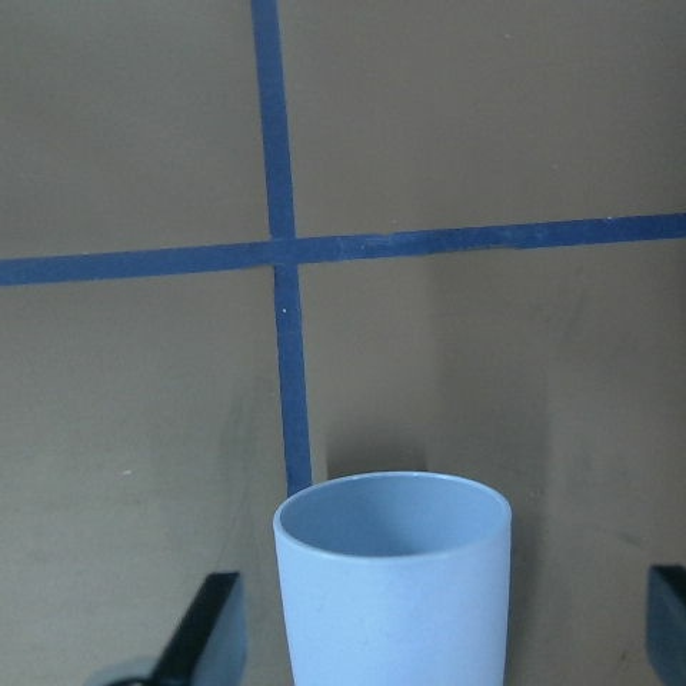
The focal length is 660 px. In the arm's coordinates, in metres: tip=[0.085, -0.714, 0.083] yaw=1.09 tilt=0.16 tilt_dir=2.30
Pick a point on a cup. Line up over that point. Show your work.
Cup: at (368, 608)
Where the gripper would land: (432, 561)
Offset right in the picture ≈ -0.017 m
Offset up in the picture ≈ -0.012 m
Picture right, in the arm's axes = (cos(yaw), sin(yaw)) = (cos(1.09), sin(1.09)) = (0.462, 0.887)
Picture up, in the arm's axes = (-sin(yaw), cos(yaw)) = (-0.887, 0.462)
Move = offset right · picture right + offset up · picture up = -0.017 · (0.462, 0.887) + (-0.012) · (-0.887, 0.462) = (0.003, -0.021) m
Target = tip + move = (0.085, -0.714) + (0.003, -0.021) = (0.088, -0.735) m
Distance to move = √(0.003² + (-0.021)²) = 0.021 m
Lined up to begin with (within 0.02 m)? 0.021 ≥ 0.02, so no
